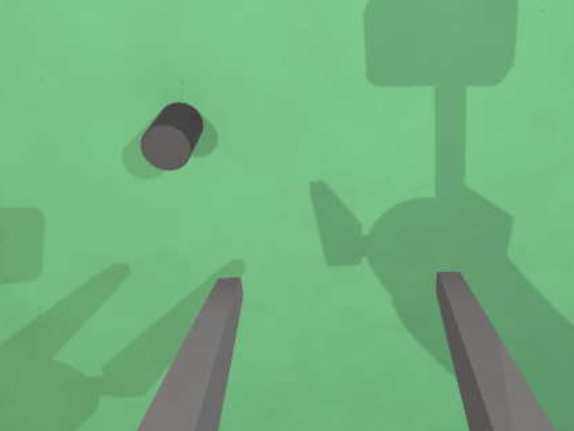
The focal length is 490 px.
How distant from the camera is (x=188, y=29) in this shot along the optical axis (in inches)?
9.93

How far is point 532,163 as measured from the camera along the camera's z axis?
283 millimetres

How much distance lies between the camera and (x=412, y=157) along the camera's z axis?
28.3cm

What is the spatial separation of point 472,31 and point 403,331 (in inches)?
8.17

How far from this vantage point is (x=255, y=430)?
1.331ft

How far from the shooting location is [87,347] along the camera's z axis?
36.2 centimetres

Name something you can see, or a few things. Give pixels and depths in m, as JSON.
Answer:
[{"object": "cylinder", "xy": [172, 136], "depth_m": 0.242}]

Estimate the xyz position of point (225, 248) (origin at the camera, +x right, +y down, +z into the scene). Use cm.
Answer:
(-3.8, 2.1, 31.8)

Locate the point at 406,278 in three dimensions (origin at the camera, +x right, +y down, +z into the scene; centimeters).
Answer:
(8.1, 4.2, 32.7)

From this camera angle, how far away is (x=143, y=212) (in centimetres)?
30.6

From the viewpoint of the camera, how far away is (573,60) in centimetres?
25.2

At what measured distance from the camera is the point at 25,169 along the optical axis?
11.57 inches
